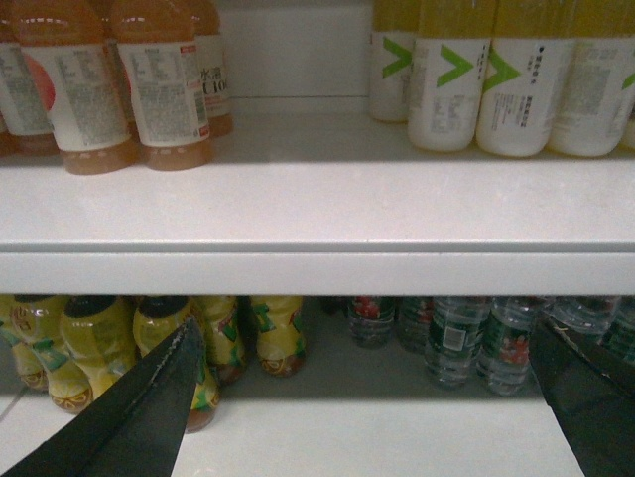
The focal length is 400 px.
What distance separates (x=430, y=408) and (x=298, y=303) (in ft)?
0.675

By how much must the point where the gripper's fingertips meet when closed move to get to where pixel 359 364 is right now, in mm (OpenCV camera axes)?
(38, 135, 444)

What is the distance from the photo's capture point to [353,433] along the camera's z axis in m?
0.459

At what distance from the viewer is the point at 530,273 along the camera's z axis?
10.03 inches

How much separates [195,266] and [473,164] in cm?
26.2

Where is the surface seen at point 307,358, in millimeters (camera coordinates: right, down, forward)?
(-25, 151, 551)

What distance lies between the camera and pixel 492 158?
380 millimetres

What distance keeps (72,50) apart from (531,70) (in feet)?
1.218

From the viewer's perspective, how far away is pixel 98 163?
358 mm

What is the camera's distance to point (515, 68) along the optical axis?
33.6 centimetres

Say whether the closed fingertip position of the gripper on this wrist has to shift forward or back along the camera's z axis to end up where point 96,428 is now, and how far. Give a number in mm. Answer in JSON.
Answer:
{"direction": "back", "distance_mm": 34}

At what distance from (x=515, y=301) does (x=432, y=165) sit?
0.592 feet

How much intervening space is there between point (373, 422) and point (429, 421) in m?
0.066

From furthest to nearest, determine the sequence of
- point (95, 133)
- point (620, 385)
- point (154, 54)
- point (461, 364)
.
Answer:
point (461, 364) → point (95, 133) → point (154, 54) → point (620, 385)

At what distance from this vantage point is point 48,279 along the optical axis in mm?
264

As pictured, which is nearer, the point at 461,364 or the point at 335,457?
the point at 335,457

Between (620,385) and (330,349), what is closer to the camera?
(620,385)

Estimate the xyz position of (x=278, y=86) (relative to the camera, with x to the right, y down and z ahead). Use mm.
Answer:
(-62, -214, 527)

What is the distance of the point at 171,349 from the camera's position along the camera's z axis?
8.5 cm

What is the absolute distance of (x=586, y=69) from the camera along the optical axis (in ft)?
1.113

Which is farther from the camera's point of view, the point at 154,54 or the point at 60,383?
the point at 60,383

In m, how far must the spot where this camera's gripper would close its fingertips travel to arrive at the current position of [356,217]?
0.190

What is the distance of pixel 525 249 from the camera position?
0.254m

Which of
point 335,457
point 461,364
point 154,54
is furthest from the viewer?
point 461,364

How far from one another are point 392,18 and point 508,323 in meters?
0.357

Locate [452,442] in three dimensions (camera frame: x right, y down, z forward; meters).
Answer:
(0.143, 0.219, 0.448)

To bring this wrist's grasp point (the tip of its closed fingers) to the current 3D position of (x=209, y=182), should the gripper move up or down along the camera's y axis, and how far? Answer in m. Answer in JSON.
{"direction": "up", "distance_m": 0.079}
